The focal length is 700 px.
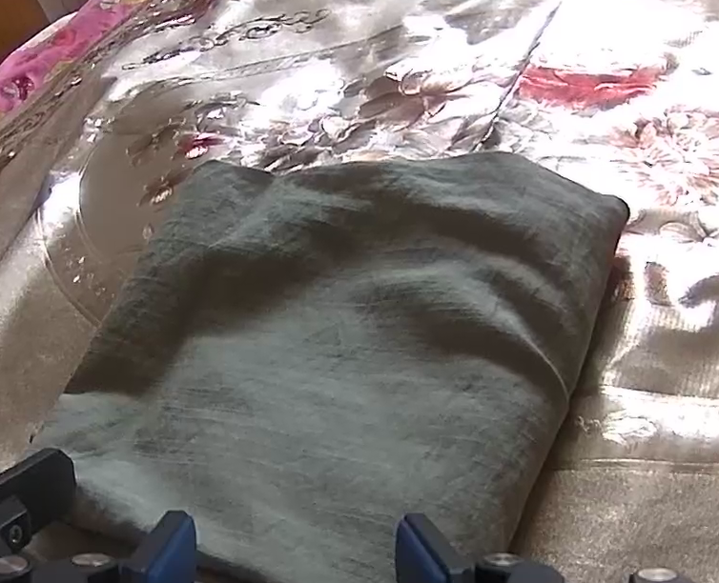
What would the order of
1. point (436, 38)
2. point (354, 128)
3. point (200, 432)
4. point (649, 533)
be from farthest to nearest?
point (436, 38)
point (354, 128)
point (200, 432)
point (649, 533)

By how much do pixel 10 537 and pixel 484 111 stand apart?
0.367 meters

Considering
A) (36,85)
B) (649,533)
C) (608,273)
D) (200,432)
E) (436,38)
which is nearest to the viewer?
(649,533)

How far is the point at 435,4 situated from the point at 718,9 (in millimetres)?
244

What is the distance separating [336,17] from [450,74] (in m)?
0.210

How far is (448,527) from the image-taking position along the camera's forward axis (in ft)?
0.628

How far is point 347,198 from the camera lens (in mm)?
314

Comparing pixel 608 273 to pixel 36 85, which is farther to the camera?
pixel 36 85

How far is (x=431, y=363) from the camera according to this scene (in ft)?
0.807

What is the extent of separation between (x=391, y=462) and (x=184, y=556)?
0.347 feet

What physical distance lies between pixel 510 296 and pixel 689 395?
76mm

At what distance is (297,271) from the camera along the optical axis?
0.979 feet

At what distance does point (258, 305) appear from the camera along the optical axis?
29.2 centimetres

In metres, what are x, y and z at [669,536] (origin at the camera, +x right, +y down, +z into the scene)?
(0.098, 0.073, 0.197)

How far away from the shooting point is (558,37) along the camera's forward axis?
472 mm

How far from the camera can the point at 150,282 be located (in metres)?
0.295

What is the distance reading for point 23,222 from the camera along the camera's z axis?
508 millimetres

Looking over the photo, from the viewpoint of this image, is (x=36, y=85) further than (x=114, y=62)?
Yes

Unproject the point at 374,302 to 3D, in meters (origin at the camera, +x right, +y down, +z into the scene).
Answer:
(0.006, 0.004, 0.277)

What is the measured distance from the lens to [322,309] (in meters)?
0.285

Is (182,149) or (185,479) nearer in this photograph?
(185,479)

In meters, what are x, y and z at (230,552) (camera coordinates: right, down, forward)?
(-0.036, 0.074, 0.192)
